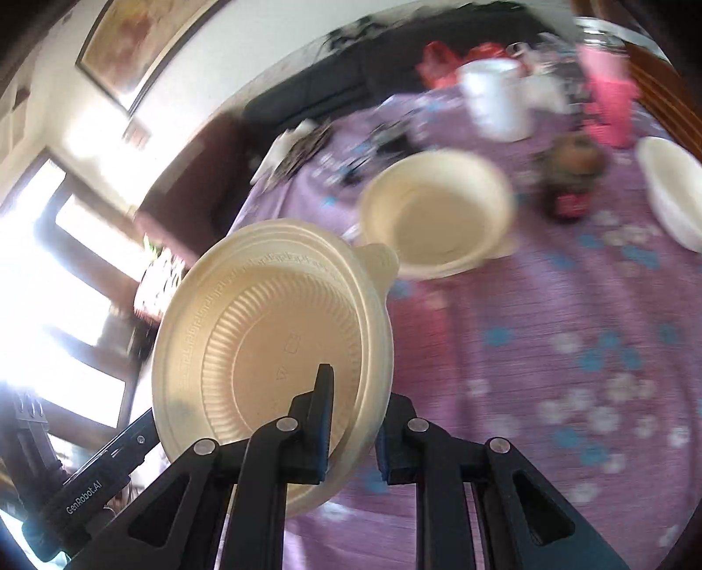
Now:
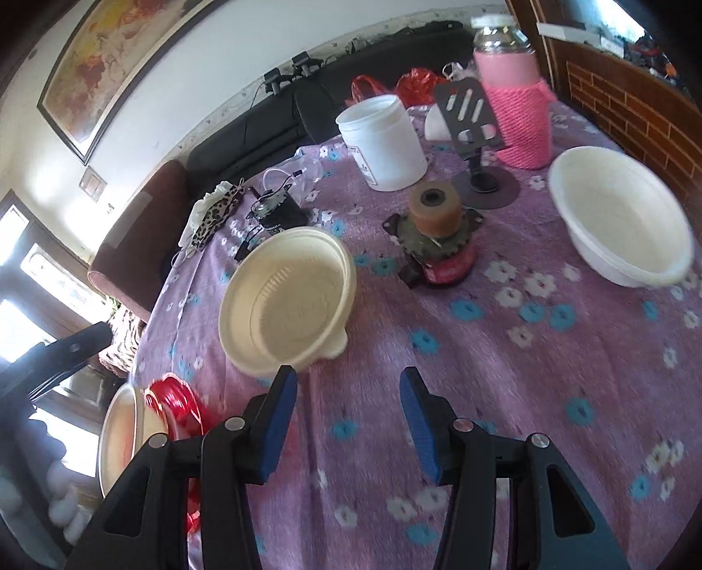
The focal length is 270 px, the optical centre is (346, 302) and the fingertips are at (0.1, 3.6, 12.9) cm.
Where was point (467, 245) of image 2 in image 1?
[593, 188]
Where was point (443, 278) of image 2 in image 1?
[577, 211]
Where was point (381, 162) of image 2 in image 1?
[501, 115]
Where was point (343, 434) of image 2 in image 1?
[497, 341]
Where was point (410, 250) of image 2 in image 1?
[557, 182]
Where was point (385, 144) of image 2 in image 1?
[505, 100]
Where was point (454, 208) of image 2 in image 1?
[595, 155]
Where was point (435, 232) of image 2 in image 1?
[583, 169]
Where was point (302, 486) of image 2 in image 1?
[455, 396]
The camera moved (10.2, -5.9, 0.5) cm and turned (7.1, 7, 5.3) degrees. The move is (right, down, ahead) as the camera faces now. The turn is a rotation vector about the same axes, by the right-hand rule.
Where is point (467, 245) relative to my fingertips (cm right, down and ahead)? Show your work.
In image 1: (593, 188)
Lens distortion: too large to triangulate
Depth ≈ 17.7 cm
Right of the camera ≈ 8.6 cm
Down from the camera ≈ -4.1 cm
From the fingertips = (right, down, depth) − fingertips = (8.6, -4.1, 17.7) − (0.1, 3.6, 12.9) = (8.5, -7.7, 4.8) cm
Is that point where the fingertips would close? no
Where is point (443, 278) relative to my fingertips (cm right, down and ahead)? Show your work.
In image 1: (577, 211)
Lens distortion: too large to triangulate
Depth ≈ 20.2 cm
Right of the camera ≈ 7.6 cm
Down from the camera ≈ -2.0 cm
From the fingertips = (right, down, depth) − fingertips = (7.6, -2.0, 20.2) − (0.1, 3.6, 12.9) = (7.5, -5.6, 7.3) cm
Is that point where the fingertips would close? no
